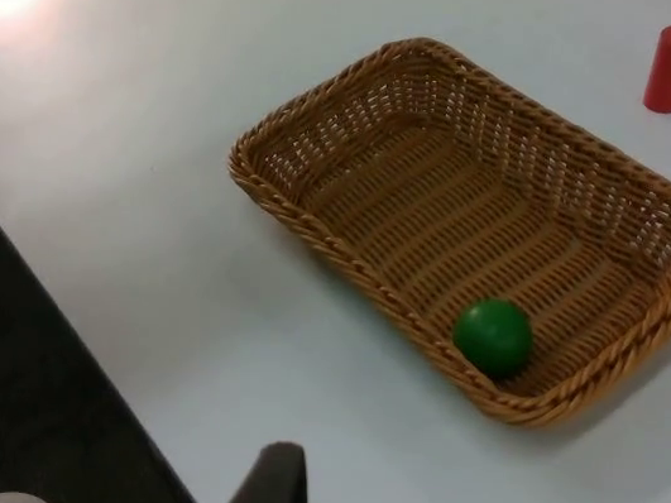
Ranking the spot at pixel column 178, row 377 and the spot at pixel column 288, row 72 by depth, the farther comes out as the spot at pixel column 288, row 72.
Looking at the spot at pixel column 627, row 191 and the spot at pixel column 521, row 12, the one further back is the spot at pixel column 521, row 12.
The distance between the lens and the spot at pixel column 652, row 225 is 19 inches.
